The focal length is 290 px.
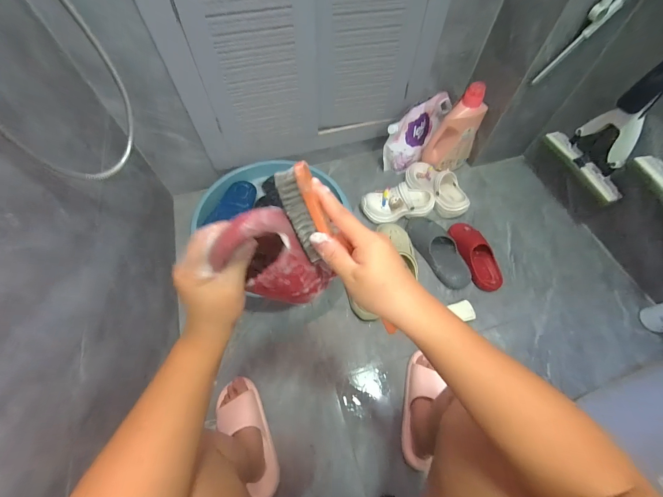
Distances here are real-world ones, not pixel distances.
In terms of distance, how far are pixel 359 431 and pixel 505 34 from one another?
4.091 ft

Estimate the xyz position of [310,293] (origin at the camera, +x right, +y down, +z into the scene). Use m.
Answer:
(-0.022, 0.048, 0.310)

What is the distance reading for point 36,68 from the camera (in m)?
0.53

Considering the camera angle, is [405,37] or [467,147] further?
[467,147]

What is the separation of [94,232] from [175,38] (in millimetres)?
480

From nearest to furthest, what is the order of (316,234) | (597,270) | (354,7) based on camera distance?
(316,234) < (354,7) < (597,270)

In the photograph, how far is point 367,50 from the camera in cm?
87.4

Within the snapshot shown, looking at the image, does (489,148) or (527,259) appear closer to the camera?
(527,259)

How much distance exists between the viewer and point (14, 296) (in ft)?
1.27

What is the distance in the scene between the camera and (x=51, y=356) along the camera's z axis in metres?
0.42

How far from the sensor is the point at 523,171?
115.2 centimetres

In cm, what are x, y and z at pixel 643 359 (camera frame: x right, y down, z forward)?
(91.5, 32.7, 84.4)

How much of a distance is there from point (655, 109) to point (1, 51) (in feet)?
4.75

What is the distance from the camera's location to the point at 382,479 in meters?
0.69

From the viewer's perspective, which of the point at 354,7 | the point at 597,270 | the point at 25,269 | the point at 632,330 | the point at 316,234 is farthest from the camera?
the point at 597,270

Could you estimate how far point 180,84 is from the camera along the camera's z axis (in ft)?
2.47

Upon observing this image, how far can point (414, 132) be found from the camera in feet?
3.44

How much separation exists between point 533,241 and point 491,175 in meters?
0.31

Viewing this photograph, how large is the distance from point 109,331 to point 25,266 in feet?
0.59

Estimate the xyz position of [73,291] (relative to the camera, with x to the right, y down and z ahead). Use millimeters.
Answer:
(-435, 73, 485)

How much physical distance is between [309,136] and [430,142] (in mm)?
440

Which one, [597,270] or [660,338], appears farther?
[597,270]

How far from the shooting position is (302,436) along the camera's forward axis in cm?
73.7
